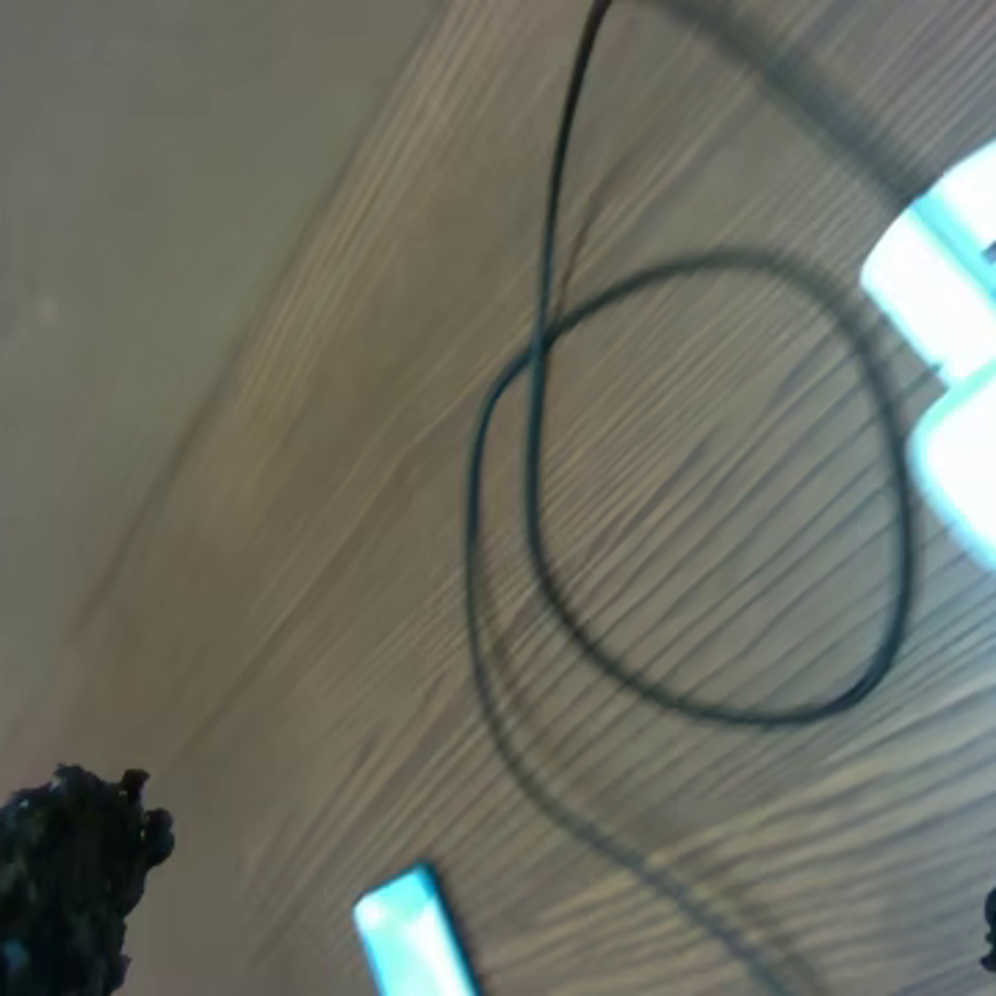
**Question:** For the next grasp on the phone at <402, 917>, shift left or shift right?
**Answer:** left

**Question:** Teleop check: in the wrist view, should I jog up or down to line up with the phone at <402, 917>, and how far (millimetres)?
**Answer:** 314 mm down

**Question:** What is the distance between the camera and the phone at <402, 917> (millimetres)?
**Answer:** approx. 456 mm

